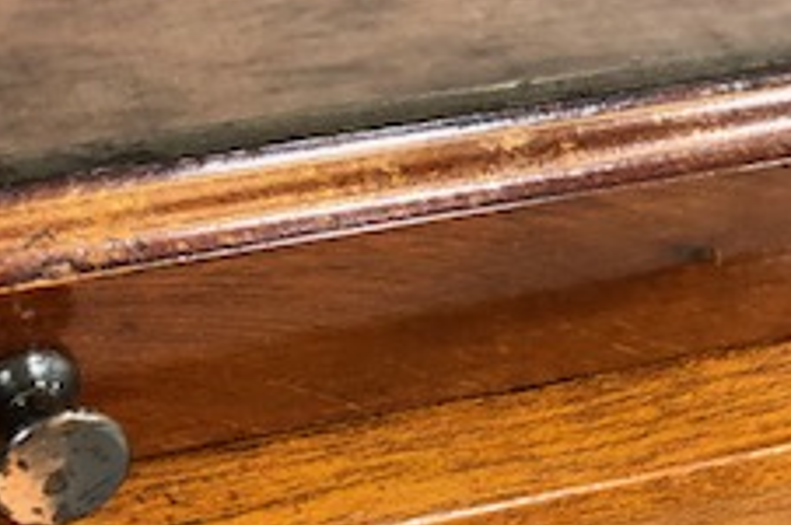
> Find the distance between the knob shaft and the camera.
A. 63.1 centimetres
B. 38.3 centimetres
B
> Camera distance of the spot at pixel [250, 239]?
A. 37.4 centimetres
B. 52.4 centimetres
A
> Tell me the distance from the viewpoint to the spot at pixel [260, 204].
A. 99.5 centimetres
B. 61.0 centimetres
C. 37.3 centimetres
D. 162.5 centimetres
C
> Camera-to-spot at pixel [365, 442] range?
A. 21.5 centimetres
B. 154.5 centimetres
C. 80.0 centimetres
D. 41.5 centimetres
D
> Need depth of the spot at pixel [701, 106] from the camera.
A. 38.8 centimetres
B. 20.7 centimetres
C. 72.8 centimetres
A
